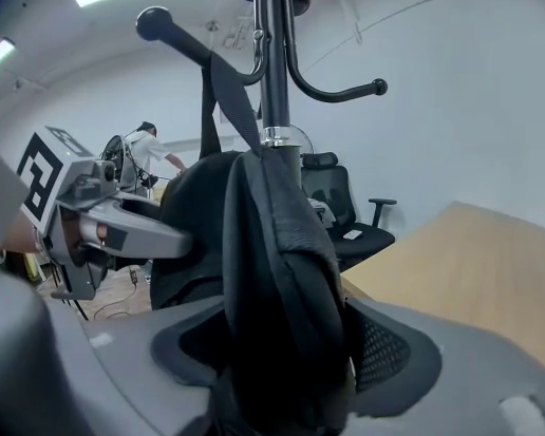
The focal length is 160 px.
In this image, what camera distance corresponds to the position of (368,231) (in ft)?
3.31

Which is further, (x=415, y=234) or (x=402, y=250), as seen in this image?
(x=415, y=234)

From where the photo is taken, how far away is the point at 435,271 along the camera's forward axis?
0.698 feet

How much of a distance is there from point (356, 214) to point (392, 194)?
1.351 ft

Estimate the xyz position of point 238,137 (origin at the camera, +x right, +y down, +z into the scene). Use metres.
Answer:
(-0.554, -1.248, 2.352)

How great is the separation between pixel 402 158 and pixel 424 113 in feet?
1.08

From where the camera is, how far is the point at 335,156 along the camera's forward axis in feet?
4.34

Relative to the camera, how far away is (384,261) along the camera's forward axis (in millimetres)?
284

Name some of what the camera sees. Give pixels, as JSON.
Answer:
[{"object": "strap", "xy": [223, 92]}, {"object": "bag", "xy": [281, 295]}, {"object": "hook", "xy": [154, 23]}]

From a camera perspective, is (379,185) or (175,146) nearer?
(379,185)

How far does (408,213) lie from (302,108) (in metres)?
1.63

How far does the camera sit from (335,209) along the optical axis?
1.26 meters

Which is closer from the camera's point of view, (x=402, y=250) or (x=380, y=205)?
(x=402, y=250)

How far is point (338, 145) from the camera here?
1.34 meters

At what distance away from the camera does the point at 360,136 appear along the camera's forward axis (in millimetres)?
1100

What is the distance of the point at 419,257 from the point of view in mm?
266

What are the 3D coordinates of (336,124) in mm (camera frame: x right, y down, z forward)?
(579, -892, 1297)

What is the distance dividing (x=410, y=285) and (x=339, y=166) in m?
1.34
